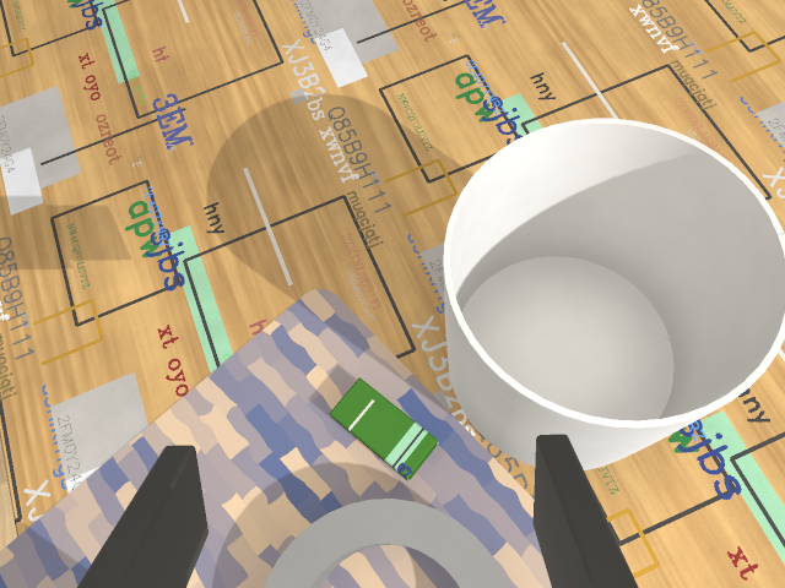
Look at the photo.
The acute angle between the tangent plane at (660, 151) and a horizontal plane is 90 deg.
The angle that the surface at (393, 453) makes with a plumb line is 89 deg.
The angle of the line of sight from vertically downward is 23 deg.
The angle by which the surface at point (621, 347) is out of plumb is 90 deg.
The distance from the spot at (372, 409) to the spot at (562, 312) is 11.0 centimeters.
